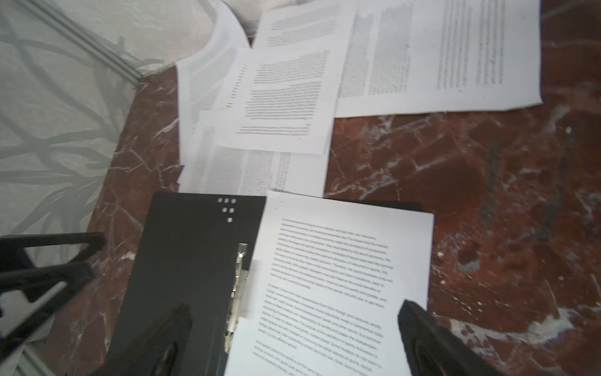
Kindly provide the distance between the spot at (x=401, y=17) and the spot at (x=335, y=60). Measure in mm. 105 mm.
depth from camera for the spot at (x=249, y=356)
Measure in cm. 27 cm.
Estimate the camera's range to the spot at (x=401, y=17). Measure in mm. 310 mm.
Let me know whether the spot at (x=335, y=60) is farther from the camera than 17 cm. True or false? True.
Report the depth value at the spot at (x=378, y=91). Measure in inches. 12 in.
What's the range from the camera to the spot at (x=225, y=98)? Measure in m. 0.44 m.
